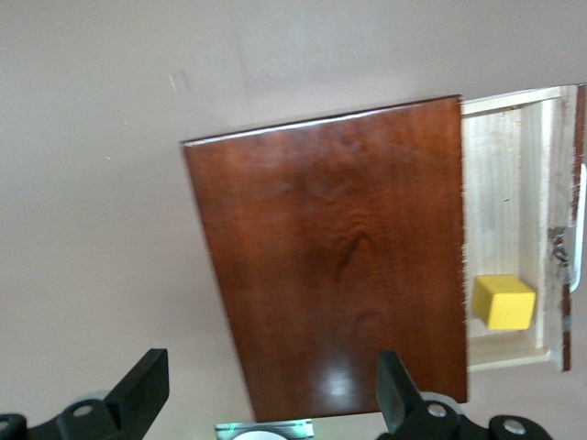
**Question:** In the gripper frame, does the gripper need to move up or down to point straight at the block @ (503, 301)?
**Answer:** down

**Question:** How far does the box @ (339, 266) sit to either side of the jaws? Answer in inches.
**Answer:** right 2.1 inches

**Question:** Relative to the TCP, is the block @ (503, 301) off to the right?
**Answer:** yep

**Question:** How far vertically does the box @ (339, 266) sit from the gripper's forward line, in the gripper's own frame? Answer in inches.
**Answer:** up 0.1 inches

